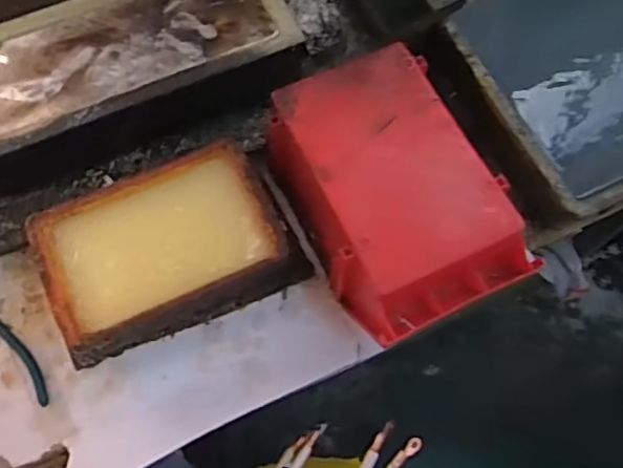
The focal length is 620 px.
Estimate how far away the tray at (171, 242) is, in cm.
56.7
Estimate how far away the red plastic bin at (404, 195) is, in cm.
56.2
